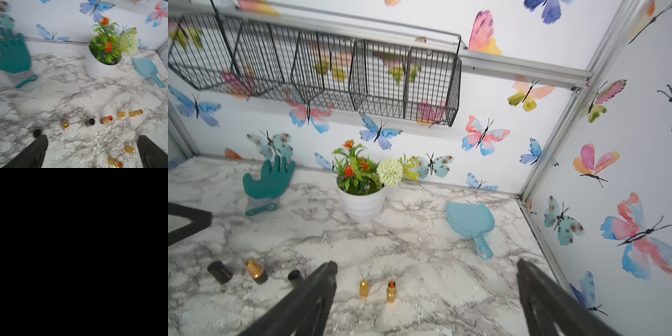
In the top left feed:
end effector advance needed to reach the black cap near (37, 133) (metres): 0.115
